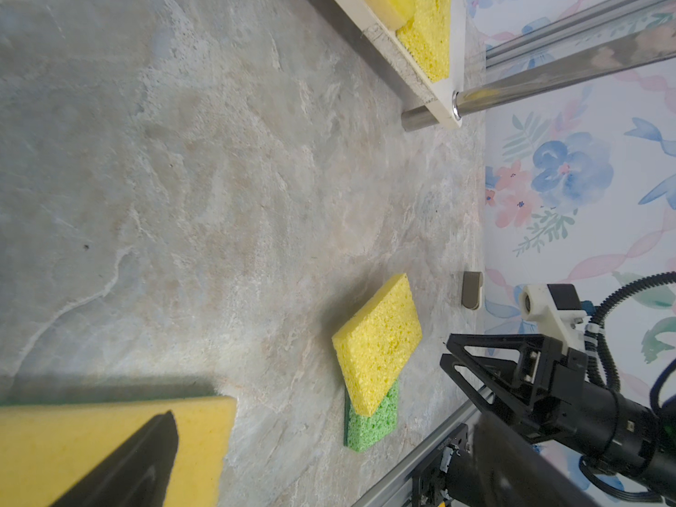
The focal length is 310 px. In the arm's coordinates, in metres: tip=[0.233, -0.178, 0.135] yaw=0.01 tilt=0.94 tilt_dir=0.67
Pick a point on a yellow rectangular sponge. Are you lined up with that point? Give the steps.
Yellow rectangular sponge: pixel (25, 451)
Spot straight below the gripper: (158, 356)
Offset right in the image: about -0.057 m
Offset up in the image: about -0.020 m
Image right, in the arm's axes = (cos(yaw), sin(yaw)) = (cos(0.01), sin(0.01)) = (1.000, 0.010)
Image up, in the arm's axes = (-sin(yaw), cos(yaw)) = (-0.010, 1.000)
Move = offset right * image right + offset up * image up = -0.057 * (1.000, 0.010) + (-0.020) * (-0.010, 1.000) = (-0.057, -0.021) m
Target = tip + move = (0.233, -0.178) + (-0.057, -0.021) = (0.176, -0.199) m
Distance to move = sqrt((-0.057)^2 + (-0.021)^2) = 0.061 m
Lined up (within 0.02 m)? 0.061 >= 0.02, so no
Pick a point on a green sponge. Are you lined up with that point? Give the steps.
Green sponge: pixel (366, 430)
Spot straight below the gripper: (158, 356)
Offset right in the image: about 0.187 m
Offset up in the image: about -0.101 m
Image right, in the arm's axes = (cos(yaw), sin(yaw)) = (cos(0.01), sin(0.01)) = (1.000, 0.010)
Image up, in the arm's axes = (-sin(yaw), cos(yaw)) = (-0.010, 1.000)
Move = offset right * image right + offset up * image up = 0.187 * (1.000, 0.010) + (-0.101) * (-0.010, 1.000) = (0.188, -0.099) m
Target = tip + move = (0.233, -0.178) + (0.188, -0.099) = (0.421, -0.277) m
Distance to move = sqrt(0.188^2 + (-0.099)^2) = 0.212 m
Lined up (within 0.02 m)? 0.212 >= 0.02, so no
